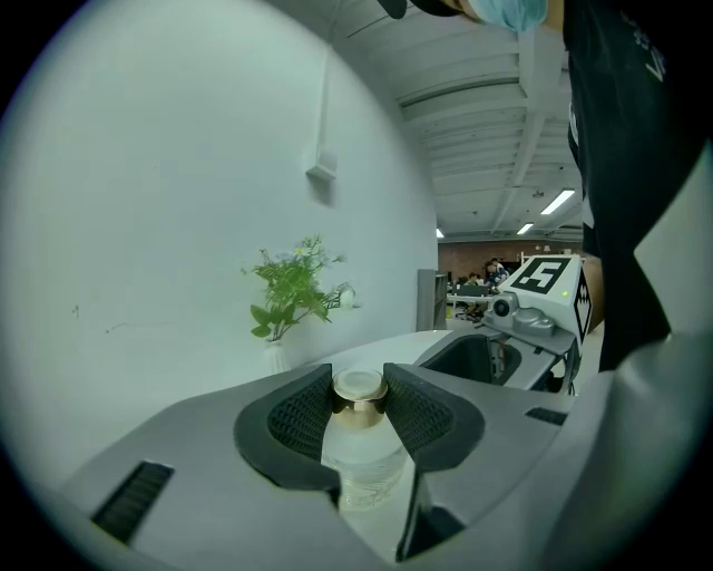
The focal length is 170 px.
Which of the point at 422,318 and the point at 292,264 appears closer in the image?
the point at 292,264

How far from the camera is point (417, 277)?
132.0 cm

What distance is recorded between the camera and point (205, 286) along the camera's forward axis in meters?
0.259

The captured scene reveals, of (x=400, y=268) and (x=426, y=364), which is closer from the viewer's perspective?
(x=426, y=364)

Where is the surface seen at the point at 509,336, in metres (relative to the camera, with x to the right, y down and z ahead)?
(0.155, 0.053, 0.133)

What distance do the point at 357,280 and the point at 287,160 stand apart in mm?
468

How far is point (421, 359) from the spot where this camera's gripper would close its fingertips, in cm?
8.3

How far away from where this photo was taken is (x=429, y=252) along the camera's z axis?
5.508ft

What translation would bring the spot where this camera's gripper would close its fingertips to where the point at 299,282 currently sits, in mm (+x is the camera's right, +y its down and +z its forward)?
(-106, -56, 163)

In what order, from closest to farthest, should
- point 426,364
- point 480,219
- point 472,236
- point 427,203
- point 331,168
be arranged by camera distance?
1. point 426,364
2. point 331,168
3. point 427,203
4. point 480,219
5. point 472,236

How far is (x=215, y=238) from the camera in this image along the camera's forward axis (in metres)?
0.270

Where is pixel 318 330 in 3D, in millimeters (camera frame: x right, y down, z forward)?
(-121, 142, 497)

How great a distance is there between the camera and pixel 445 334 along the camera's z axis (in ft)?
2.273

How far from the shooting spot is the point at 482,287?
11.077ft

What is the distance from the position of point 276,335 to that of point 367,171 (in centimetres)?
76.4

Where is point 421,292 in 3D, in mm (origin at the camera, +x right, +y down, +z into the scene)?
(518, 68, 1313)

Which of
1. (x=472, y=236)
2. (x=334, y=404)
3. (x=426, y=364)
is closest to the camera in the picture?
(x=334, y=404)

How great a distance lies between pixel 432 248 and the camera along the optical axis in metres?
1.831

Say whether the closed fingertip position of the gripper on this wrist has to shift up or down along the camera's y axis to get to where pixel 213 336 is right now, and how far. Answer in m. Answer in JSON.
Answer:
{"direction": "down", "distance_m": 0.051}

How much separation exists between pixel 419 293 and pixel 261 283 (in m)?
1.210

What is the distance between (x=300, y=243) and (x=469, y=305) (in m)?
4.633

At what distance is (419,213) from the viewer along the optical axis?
1.392 meters

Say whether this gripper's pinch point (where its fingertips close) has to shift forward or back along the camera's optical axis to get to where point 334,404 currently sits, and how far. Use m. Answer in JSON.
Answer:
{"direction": "back", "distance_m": 0.023}

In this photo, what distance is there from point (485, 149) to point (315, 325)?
9.390 feet

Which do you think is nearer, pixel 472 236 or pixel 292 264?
pixel 292 264

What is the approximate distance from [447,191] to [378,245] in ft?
9.996

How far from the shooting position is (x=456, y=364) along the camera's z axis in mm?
162
